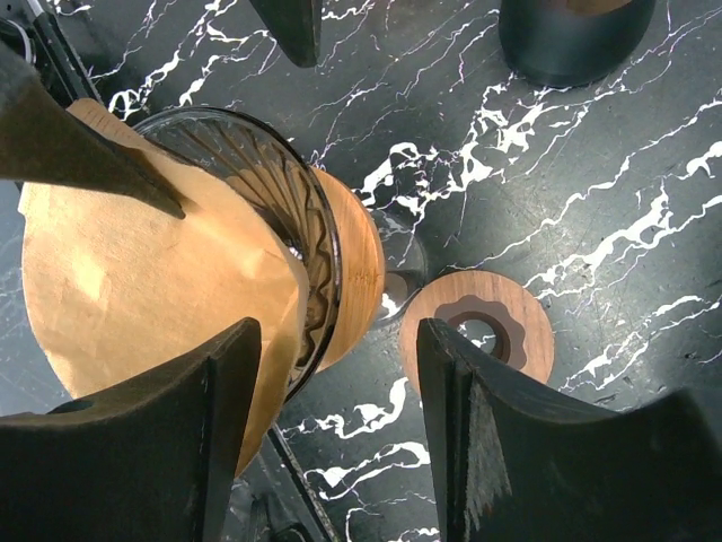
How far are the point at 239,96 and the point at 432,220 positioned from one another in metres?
0.19

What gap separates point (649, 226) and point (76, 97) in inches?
19.54

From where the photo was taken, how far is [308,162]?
0.35m

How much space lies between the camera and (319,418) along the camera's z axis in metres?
0.35

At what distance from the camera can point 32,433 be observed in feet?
0.14

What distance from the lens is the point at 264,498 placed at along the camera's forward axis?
37.3cm

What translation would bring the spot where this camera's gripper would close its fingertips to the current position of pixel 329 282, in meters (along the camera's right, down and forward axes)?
(-0.002, -0.014, -0.011)

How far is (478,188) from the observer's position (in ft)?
1.02

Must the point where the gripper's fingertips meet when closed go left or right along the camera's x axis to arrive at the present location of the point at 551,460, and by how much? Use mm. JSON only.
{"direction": "right", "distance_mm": 31}

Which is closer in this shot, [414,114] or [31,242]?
[31,242]

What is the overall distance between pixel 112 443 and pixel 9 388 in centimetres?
54.1

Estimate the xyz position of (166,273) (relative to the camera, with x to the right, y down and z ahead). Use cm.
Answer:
(-7.1, 0.0, 16.0)

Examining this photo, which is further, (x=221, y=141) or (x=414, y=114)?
(x=414, y=114)

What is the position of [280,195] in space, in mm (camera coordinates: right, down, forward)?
(-29, -28, 158)

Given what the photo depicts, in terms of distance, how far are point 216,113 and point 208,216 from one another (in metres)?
0.03

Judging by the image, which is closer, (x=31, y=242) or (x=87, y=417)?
(x=87, y=417)

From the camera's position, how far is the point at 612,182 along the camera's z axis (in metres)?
0.29

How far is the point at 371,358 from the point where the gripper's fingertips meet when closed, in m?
0.20

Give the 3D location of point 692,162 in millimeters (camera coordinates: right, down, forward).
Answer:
(206, -70, 273)

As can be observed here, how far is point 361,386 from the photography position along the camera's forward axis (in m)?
0.34

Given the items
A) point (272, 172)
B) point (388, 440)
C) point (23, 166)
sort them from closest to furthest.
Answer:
point (23, 166) → point (272, 172) → point (388, 440)

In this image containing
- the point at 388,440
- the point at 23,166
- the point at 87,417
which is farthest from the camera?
the point at 388,440

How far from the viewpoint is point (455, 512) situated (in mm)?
97

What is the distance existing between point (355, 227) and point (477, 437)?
122mm

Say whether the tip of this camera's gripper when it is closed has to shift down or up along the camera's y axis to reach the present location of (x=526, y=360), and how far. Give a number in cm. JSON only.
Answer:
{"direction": "down", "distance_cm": 3.7}

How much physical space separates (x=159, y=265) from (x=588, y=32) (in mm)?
245

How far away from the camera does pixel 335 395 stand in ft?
1.15
